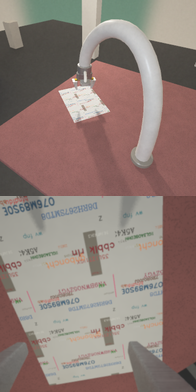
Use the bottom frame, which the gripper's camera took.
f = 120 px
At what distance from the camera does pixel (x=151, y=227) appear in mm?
145 mm
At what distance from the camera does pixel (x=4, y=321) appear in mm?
174 mm
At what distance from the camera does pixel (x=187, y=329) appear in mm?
199 mm
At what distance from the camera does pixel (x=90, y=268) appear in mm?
156 mm
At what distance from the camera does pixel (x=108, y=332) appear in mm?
192 mm
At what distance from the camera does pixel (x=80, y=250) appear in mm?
148 mm
